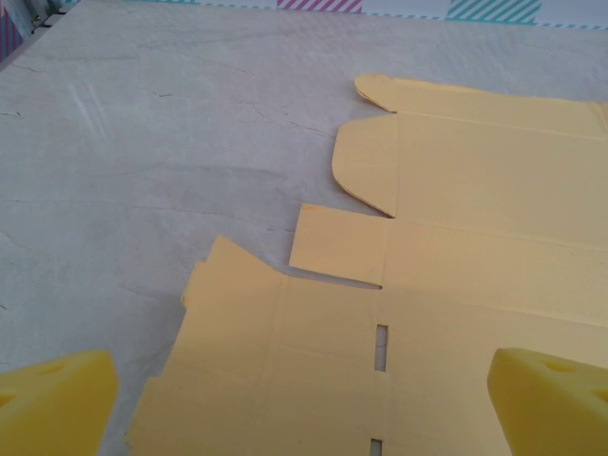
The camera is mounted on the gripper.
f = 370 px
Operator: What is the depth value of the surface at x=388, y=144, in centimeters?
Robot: Roughly 23.7 centimetres
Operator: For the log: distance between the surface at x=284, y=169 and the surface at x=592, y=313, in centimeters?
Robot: Roughly 16.9 centimetres
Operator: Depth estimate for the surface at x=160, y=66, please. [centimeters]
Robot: Roughly 29.2 centimetres
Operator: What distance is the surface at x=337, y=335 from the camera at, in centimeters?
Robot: Roughly 15.9 centimetres
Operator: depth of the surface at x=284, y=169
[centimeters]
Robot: Roughly 22.2 centimetres
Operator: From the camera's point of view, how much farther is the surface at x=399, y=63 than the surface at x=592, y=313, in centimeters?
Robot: Roughly 13.5 centimetres
